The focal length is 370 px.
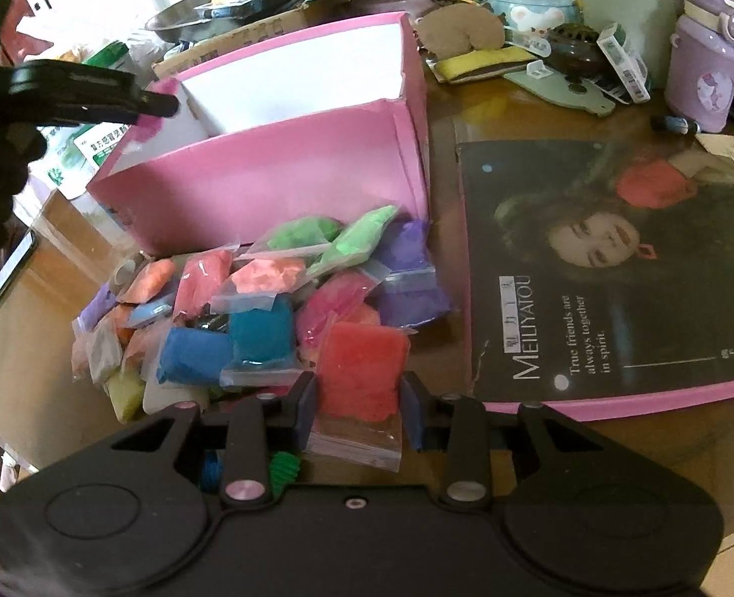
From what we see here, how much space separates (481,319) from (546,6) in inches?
16.09

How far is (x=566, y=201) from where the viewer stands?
21.2 cm

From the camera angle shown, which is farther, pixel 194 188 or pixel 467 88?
pixel 467 88

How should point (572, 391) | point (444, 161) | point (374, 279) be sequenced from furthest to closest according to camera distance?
point (444, 161), point (374, 279), point (572, 391)

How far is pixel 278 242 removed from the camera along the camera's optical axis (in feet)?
0.750

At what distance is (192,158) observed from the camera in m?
0.209

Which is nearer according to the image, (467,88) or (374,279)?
(374,279)

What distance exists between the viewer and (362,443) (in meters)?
0.124

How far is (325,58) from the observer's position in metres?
0.308

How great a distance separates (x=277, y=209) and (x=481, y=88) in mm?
281

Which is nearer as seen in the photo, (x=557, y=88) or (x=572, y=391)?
(x=572, y=391)

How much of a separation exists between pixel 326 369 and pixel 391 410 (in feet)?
0.087

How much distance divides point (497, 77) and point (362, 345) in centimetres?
39.8

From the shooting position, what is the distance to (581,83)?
12.78 inches

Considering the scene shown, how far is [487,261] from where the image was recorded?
7.91 inches

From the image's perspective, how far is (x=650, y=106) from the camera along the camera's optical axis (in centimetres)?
29.5

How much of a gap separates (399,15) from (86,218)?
18.46 inches

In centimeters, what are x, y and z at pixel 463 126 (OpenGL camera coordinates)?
(9.3, 16.4, -32.3)

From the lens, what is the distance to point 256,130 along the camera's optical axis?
19.2 centimetres

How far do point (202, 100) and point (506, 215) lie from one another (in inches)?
13.86

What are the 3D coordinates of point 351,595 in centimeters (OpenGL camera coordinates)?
(-0.2, -3.8, -3.6)

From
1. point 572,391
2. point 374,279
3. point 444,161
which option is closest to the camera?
point 572,391

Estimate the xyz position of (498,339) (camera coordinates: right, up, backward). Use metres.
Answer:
(0.065, -0.020, -0.176)
